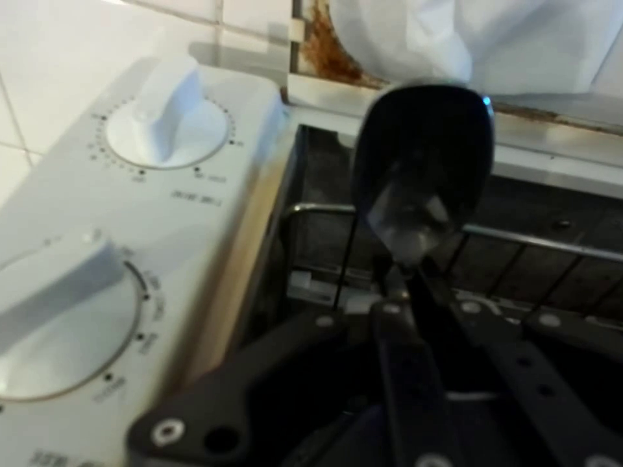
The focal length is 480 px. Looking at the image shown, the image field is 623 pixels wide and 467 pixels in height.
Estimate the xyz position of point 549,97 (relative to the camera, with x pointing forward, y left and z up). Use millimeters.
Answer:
(188, -95, 54)

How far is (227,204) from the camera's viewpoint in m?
0.15

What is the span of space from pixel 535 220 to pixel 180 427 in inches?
7.34

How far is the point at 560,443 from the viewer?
0.07 meters

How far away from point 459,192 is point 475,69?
0.192 ft

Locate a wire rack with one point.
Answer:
(591, 251)

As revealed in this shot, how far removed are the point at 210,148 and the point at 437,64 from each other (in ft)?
0.28

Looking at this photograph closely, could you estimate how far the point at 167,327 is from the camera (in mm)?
120

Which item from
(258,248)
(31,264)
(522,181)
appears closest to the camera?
(31,264)

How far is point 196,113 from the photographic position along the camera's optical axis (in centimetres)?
16.8

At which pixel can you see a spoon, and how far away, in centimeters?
(422, 172), 15.3 centimeters

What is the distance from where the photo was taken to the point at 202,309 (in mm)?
128

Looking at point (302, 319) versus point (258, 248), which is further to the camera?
point (258, 248)

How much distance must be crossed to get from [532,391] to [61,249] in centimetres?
10.6

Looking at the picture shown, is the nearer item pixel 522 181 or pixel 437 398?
pixel 437 398

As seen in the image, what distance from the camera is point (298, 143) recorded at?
0.620 ft

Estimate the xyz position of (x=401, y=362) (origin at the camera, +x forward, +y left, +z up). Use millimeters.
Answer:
(97, -18, -26)

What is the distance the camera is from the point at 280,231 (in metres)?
0.18

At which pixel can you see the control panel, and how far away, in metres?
[176,220], 0.141 metres

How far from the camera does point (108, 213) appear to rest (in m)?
0.14
